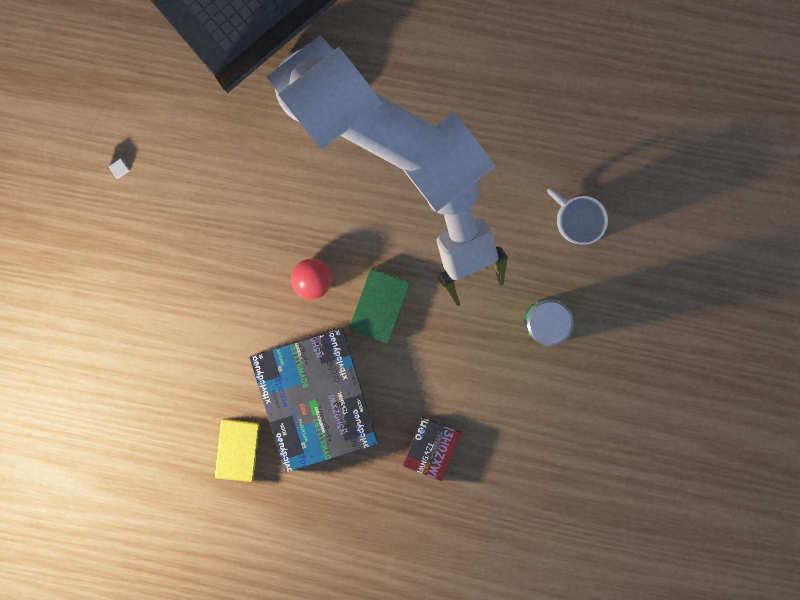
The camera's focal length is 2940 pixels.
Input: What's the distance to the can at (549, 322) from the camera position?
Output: 4.70 m
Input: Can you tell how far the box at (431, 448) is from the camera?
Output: 4.78 m
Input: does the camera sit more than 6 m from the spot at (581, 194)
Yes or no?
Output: No
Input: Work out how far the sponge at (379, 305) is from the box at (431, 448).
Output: 0.25 m
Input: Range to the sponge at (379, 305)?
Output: 4.78 m
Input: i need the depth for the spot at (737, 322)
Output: 4.81 m
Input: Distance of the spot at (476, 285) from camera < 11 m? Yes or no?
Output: Yes
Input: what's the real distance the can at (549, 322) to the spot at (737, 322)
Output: 0.33 m
